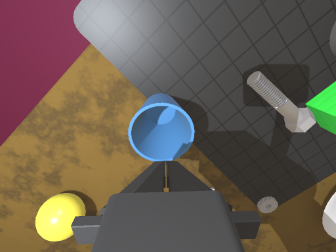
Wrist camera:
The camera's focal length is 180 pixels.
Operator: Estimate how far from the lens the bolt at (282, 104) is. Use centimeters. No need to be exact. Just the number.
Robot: 23
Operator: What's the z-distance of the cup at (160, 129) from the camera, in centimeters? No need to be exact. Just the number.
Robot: 24
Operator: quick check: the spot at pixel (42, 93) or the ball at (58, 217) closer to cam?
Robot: ball at (58, 217)
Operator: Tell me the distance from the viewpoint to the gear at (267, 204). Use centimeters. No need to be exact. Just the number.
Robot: 34
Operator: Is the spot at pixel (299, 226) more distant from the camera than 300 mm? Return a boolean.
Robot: true
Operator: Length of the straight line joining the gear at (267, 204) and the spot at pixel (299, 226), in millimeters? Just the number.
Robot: 108
